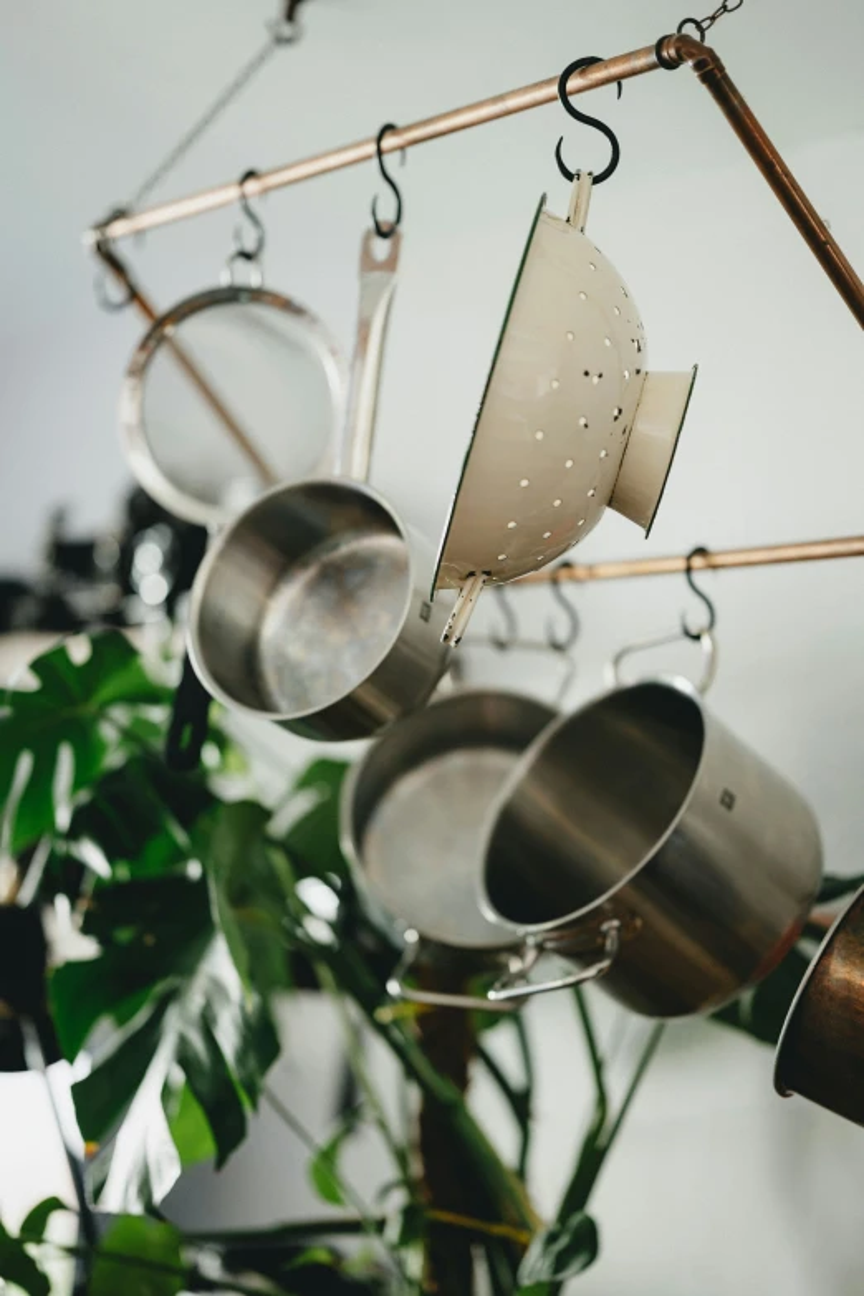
The z-distance from the camera to the stainless steel pot at (323,580) is 4.2 ft.
The z-distance from the camera to the green leaf at (161,1032) is 4.2 ft.
The z-distance from the camera to the black s-hook at (586,123) is 3.3 ft.
The z-distance from the camera to the spot at pixel (570,790) is 4.4 ft.
The z-distance from the camera to the spot at pixel (838,404) is 4.1 ft.
